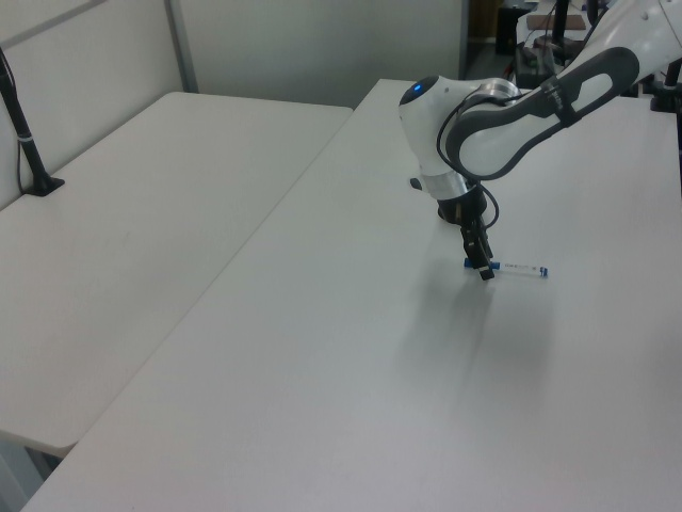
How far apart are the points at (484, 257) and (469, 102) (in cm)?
26.5
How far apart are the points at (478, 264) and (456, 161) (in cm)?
23.8
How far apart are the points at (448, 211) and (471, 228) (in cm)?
4.8
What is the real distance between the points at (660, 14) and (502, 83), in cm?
22.8
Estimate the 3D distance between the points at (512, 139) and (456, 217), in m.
0.219
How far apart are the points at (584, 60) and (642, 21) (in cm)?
7.8
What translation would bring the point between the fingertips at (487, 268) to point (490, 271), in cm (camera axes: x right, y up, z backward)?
-0.3, -0.5, 3.8
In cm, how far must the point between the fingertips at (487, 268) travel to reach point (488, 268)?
4.2
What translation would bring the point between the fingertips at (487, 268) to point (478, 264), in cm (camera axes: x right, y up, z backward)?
-3.0, 0.8, 7.0
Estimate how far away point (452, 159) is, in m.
0.913
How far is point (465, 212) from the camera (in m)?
1.050
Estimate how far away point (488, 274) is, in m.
1.109
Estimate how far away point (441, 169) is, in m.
1.004
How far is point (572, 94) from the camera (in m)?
0.823
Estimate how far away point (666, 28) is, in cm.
79.0
